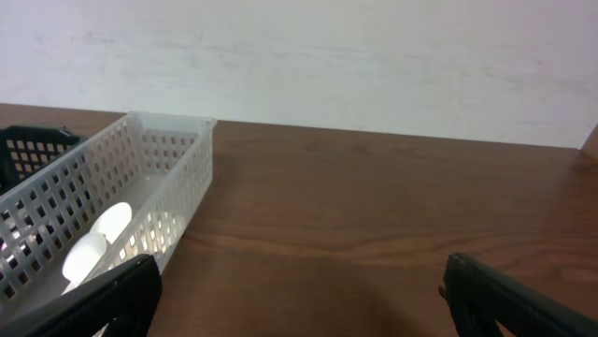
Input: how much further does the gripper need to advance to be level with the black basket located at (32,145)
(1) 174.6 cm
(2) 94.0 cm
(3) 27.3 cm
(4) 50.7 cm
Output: (3)
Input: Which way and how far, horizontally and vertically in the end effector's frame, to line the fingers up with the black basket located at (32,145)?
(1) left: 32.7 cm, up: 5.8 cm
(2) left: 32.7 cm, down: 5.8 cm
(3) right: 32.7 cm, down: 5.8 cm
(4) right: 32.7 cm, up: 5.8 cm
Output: (2)
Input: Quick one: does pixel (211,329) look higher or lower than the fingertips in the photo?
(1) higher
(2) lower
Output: (2)
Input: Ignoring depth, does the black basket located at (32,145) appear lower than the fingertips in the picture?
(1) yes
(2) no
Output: (2)
